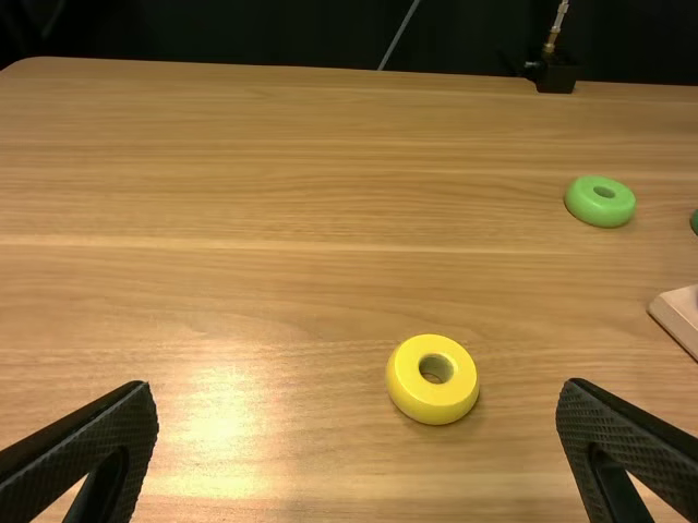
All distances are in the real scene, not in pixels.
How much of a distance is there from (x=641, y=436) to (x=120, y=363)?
243 millimetres

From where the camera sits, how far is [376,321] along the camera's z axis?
0.264m

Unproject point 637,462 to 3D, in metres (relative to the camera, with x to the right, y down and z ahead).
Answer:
(0.042, 0.030, 0.062)

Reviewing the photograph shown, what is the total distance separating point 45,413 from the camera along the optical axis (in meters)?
0.211

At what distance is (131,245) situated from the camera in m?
0.301

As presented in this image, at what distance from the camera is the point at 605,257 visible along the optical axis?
1.044ft

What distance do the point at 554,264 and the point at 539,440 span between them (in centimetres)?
14.1

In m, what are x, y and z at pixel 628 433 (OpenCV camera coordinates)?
(0.043, 0.027, 0.066)

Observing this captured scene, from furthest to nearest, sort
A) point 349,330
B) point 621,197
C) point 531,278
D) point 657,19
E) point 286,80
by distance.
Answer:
point 657,19 → point 286,80 → point 621,197 → point 531,278 → point 349,330

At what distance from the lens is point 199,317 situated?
25.9 centimetres

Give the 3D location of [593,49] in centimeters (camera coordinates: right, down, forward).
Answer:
(34.1, -29.7, 59.7)

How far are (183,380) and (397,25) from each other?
1.746 ft

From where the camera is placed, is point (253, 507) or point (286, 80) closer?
point (253, 507)

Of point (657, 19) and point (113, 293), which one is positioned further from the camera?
point (657, 19)

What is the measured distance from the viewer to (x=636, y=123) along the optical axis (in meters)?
0.493

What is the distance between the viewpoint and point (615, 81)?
24.97 inches

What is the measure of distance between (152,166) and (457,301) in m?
0.286

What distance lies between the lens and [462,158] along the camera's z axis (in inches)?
16.24

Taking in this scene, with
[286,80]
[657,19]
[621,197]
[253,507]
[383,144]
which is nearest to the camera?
[253,507]

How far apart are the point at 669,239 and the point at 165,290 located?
1.252 feet

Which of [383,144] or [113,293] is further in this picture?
[383,144]

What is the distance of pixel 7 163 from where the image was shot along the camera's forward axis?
1.210ft

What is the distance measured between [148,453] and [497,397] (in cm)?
19.6
